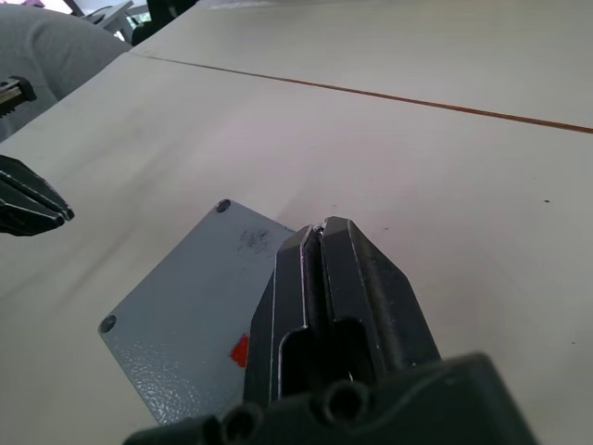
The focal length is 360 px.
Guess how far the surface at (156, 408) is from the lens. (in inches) It's roughly 3.9 in from the lens.
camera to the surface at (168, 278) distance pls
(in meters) It's 0.133 m away.
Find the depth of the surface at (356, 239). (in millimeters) The camera is 77 mm from the surface at (356, 239).
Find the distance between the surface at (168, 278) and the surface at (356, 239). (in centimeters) It comes to 8.3 cm.
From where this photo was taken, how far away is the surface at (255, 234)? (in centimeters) It's roughly 13.6 cm from the lens.
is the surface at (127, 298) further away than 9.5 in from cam nope
